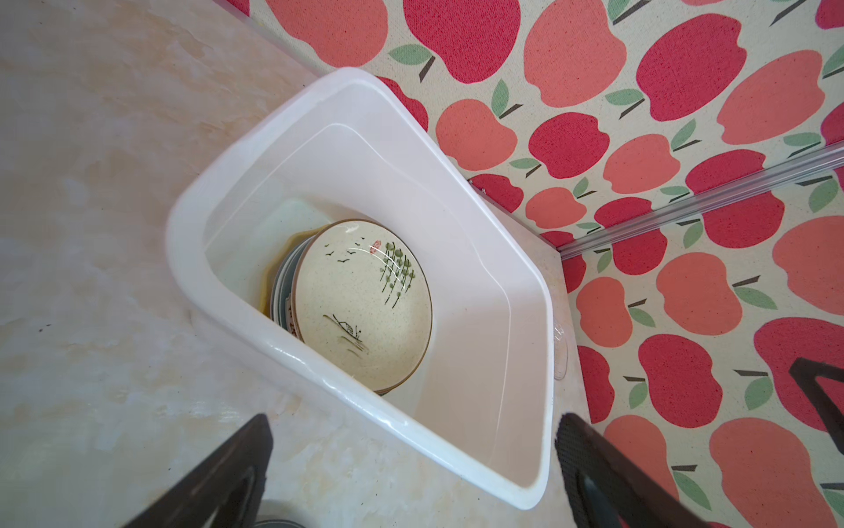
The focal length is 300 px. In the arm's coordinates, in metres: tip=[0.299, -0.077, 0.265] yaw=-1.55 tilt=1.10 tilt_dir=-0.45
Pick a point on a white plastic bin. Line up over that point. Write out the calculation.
White plastic bin: at (341, 156)
Spot straight below the gripper: (232, 416)
Gap right in the image ≈ 0.027 m
Gap up in the image ≈ 0.229 m
Image right, in the arm's axes = (cos(yaw), sin(yaw)) = (cos(-1.55), sin(-1.55)) = (0.021, -1.000)
Image up, in the arm's axes = (-sin(yaw), cos(yaw)) = (1.000, 0.021)
Move = gap right × image right + gap up × image up = 0.027 × (0.021, -1.000) + 0.229 × (1.000, 0.021) = (0.230, -0.022) m
Target = tip + move = (0.299, -0.077) + (0.230, -0.022) = (0.529, -0.099) m
Distance to move = √(0.230² + (-0.022)²) = 0.231 m
Lined up before the move (within 0.02 m)? 0.231 ≥ 0.02, so no
